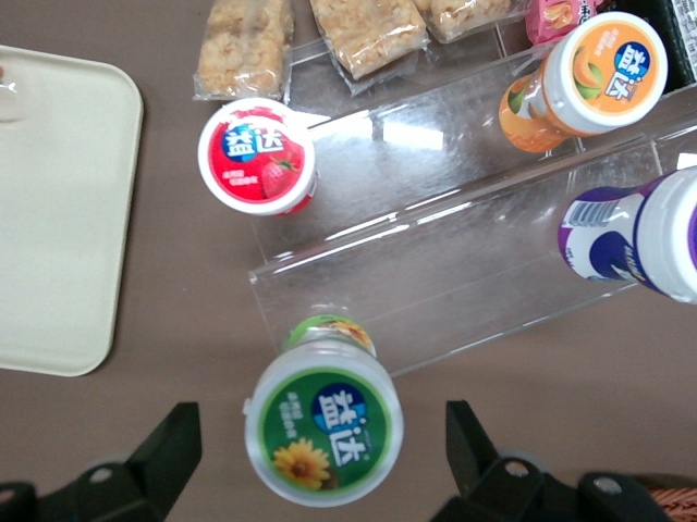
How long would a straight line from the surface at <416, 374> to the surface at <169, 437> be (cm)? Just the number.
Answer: 29.2
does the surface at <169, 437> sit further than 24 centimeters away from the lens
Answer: No
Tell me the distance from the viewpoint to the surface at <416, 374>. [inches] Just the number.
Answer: 15.0
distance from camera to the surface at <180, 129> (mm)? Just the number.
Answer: 362
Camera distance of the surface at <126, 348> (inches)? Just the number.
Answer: 14.5
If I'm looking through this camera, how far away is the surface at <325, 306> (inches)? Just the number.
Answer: 8.9
